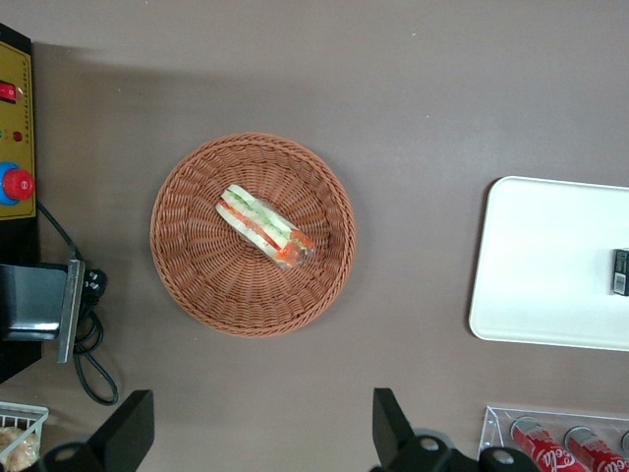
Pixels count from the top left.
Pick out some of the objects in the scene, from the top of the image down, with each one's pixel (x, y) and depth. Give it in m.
- wrapped sandwich: [257, 221]; 0.498 m
- white tray: [544, 267]; 0.610 m
- round wicker basket: [227, 284]; 0.595 m
- white plastic basket: [30, 419]; 0.613 m
- clear plastic bin: [497, 421]; 0.645 m
- red soda can: [549, 455]; 0.552 m

